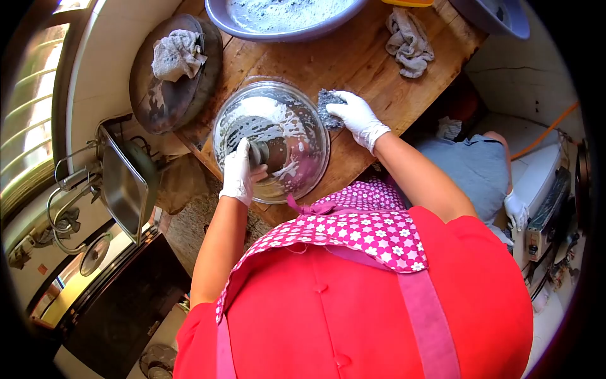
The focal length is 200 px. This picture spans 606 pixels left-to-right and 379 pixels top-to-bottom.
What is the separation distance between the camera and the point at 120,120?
0.546 metres

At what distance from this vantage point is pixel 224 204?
31.9 cm

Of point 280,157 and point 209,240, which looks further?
point 280,157

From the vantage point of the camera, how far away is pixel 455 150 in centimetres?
34.9

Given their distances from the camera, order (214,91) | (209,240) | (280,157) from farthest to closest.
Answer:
(214,91) > (280,157) > (209,240)

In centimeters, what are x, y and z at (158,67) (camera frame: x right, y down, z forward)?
(-34.7, -30.7, 32.9)

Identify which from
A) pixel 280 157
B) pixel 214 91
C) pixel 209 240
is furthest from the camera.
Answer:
pixel 214 91

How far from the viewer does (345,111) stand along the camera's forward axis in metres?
0.326

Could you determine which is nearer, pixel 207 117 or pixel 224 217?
pixel 224 217

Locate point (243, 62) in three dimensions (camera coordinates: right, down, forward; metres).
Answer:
(-0.137, -0.333, 0.424)

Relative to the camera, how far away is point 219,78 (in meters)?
0.456

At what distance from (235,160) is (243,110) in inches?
5.38

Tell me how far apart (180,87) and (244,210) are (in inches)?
15.51

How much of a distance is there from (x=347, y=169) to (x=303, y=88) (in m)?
0.227

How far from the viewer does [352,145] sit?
448mm

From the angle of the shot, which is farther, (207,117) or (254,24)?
(207,117)

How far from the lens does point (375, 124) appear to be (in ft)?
0.976

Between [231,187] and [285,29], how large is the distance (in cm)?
34.1

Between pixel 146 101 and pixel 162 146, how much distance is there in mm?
478

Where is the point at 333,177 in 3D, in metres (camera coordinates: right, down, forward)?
(0.098, -0.027, 0.489)

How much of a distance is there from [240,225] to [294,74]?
0.364m

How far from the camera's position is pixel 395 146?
0.893 ft

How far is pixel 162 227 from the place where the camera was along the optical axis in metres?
1.924
